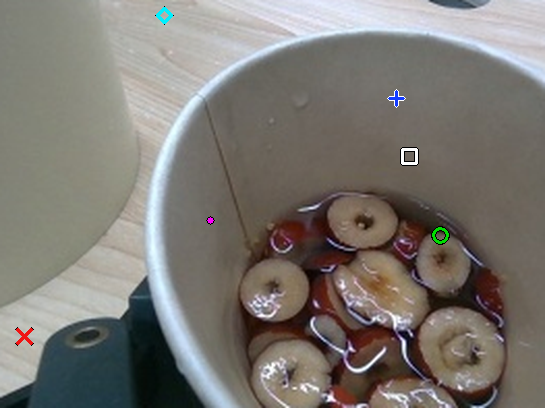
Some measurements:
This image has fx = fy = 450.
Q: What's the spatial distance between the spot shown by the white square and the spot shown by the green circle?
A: 24 millimeters
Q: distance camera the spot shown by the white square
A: 121 millimeters
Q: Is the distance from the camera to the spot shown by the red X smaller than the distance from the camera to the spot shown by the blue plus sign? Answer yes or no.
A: no
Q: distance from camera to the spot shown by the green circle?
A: 122 millimeters
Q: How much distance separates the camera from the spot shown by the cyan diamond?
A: 282 millimeters
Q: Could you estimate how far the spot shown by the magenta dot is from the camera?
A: 92 millimeters
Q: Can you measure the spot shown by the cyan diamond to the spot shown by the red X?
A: 201 millimeters
